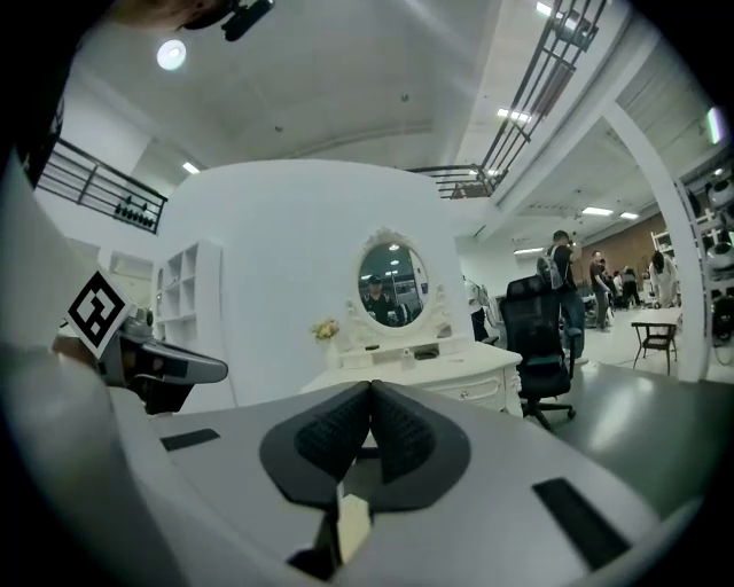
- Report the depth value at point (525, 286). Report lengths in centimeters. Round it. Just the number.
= 125
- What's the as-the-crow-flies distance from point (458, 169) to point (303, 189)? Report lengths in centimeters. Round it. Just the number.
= 338
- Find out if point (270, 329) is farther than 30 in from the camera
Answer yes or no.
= yes
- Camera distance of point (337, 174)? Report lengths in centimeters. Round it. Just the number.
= 130
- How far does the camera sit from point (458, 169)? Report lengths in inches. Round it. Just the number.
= 116
